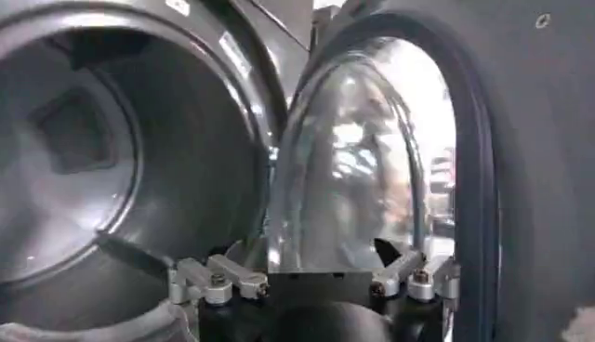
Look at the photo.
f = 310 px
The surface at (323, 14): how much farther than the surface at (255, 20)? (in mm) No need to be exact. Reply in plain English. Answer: From the camera, the surface at (323, 14) is more distant than the surface at (255, 20) by 237 millimeters.
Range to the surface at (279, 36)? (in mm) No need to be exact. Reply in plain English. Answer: Looking through the camera, the surface at (279, 36) is about 558 millimeters away.
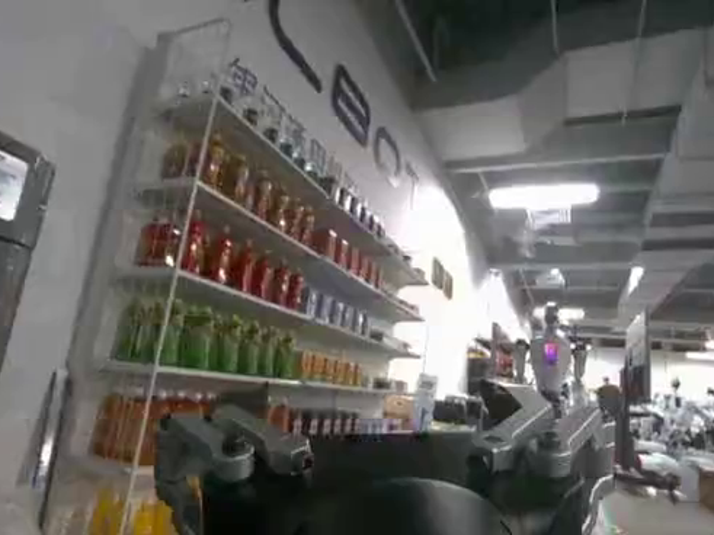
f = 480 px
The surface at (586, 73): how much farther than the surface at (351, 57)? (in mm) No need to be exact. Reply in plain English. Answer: From the camera, the surface at (586, 73) is more distant than the surface at (351, 57) by 761 millimeters.
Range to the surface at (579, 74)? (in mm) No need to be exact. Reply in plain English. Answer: Looking through the camera, the surface at (579, 74) is about 4190 millimeters away.
